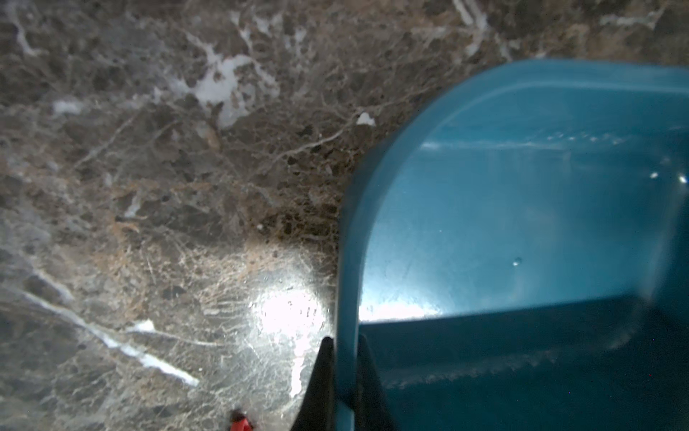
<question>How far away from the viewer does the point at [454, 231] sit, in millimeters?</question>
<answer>Around 134 mm.</answer>
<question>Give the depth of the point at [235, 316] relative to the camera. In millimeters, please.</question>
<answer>Roughly 127 mm from the viewpoint.</answer>
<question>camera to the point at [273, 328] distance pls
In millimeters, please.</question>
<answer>The depth is 133 mm.</answer>
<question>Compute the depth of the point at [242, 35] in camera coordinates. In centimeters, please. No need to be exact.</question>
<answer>I'd estimate 10 cm.</answer>
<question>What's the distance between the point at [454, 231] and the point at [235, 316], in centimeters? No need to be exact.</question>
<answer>I'd say 13 cm.</answer>
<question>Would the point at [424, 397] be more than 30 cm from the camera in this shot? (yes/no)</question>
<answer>no</answer>
